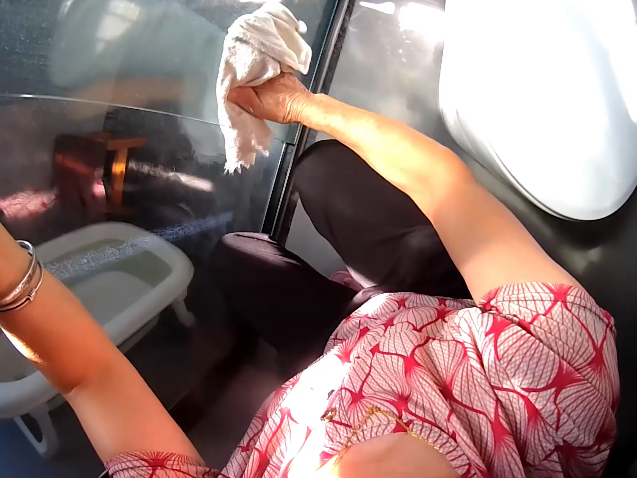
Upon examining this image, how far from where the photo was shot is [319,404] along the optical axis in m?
0.20

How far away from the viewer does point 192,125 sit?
375 millimetres

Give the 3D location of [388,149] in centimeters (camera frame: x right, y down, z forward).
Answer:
(7.9, -9.8, 30.7)

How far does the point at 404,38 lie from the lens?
56.4 cm

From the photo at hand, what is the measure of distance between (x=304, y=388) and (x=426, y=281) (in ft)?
0.76

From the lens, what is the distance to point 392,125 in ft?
1.01

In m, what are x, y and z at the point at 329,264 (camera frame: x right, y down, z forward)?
(0.028, 0.066, 0.765)

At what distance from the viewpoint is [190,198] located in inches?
30.73

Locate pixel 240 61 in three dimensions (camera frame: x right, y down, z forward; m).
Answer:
(-0.091, -0.215, 0.297)

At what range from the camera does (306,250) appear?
75.7 cm

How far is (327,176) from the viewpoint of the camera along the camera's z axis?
1.344 ft

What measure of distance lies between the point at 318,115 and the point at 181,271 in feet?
1.87

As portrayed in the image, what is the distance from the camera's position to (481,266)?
194 millimetres

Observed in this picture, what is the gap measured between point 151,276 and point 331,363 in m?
0.78

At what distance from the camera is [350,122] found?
0.33 m
